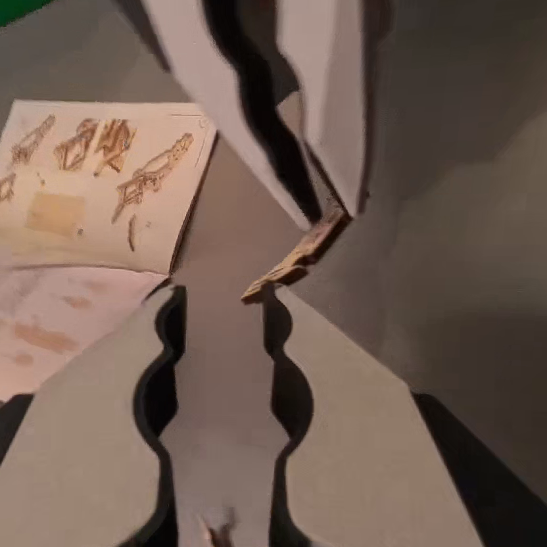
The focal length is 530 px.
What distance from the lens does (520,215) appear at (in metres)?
0.200

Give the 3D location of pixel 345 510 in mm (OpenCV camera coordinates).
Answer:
(9, 33, 70)

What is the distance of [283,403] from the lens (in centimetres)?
10.6

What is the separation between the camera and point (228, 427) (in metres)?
0.214

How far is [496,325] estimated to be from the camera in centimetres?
19.0

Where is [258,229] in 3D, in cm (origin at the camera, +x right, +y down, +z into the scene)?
(-0.9, -1.6, 24.1)

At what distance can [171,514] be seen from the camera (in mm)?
70

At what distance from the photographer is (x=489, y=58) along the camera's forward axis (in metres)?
0.225

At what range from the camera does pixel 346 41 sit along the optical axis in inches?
5.53

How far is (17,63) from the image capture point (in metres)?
0.357

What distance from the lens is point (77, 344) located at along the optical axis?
224 millimetres
